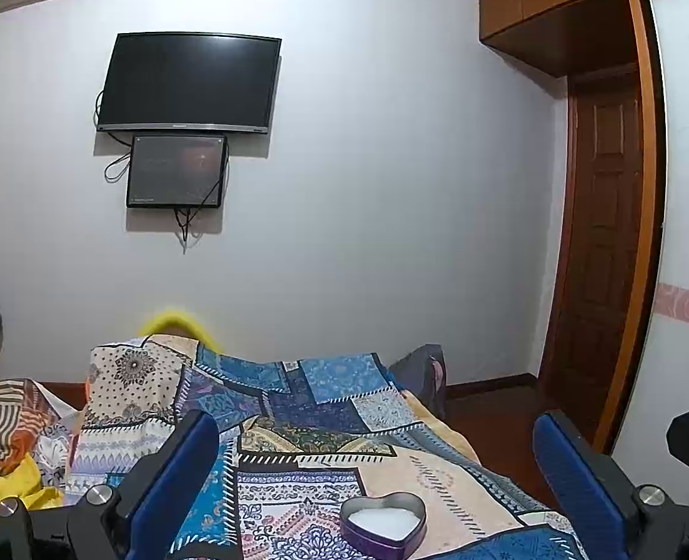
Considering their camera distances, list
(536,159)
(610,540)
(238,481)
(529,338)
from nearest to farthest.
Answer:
(610,540) < (238,481) < (536,159) < (529,338)

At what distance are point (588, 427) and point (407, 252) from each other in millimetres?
1379

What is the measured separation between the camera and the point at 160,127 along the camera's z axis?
1299 millimetres

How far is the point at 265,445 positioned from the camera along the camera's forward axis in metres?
0.512

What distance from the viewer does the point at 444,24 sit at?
168.1 cm

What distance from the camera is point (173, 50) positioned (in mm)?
1250

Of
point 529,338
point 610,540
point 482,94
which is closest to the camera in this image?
point 610,540

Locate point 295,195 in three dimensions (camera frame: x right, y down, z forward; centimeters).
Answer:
(-21.0, -35.7, 160.1)

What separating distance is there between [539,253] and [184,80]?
209.5cm

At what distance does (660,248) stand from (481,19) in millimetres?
1606

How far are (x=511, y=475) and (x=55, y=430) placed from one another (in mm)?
1613

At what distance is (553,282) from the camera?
2.089 metres

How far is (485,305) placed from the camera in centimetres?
202.7

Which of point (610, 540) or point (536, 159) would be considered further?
point (536, 159)

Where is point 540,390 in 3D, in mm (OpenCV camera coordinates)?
(1232, 692, 2132)

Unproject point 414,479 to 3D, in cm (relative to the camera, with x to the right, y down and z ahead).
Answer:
(9.6, 28.3, 48.8)

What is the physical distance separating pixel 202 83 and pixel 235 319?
39.21 inches

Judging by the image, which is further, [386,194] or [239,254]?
[386,194]

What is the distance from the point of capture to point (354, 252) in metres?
1.725

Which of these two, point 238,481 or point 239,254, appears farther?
point 239,254

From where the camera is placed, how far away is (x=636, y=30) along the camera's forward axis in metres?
0.855

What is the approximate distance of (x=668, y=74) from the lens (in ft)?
2.678

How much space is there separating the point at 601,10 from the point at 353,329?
1.904 meters
